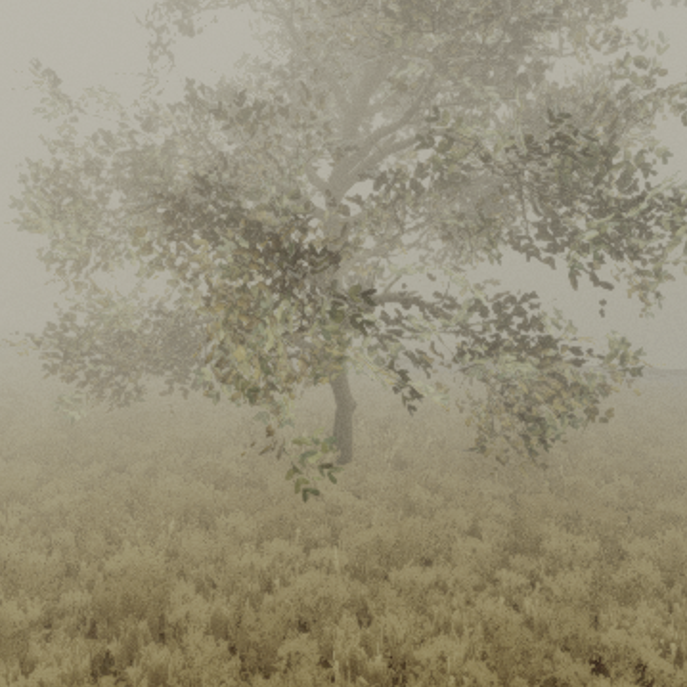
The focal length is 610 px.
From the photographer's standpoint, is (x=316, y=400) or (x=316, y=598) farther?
(x=316, y=400)

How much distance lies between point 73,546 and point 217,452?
5534 mm

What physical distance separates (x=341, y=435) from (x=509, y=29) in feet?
27.5

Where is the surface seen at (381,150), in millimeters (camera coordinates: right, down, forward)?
(740, -3781, 11466)

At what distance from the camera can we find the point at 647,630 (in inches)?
280

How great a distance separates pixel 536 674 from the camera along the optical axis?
20.9 feet

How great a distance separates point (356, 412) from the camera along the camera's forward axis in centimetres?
1814

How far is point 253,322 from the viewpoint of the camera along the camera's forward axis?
23.4 feet

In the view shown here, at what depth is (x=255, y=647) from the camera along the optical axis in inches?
262

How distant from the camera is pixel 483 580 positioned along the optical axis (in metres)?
8.43

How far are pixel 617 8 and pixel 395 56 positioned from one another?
404 centimetres

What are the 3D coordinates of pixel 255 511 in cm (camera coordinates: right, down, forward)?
(-143, 262, 1036)

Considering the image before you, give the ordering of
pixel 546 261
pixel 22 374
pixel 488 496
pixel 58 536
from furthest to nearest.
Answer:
1. pixel 22 374
2. pixel 488 496
3. pixel 546 261
4. pixel 58 536

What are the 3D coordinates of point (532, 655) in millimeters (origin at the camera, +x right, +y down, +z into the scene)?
(1787, 2888, 6395)

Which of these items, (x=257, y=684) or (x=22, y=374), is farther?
(x=22, y=374)

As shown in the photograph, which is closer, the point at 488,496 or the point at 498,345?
the point at 498,345

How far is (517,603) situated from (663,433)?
1117cm

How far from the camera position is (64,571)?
7.96m

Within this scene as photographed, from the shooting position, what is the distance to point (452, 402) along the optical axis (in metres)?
21.6

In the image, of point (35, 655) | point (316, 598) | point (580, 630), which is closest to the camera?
point (35, 655)

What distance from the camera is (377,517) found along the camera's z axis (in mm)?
10080

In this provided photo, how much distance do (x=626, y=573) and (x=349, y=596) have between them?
3510mm

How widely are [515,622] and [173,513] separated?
4938 mm
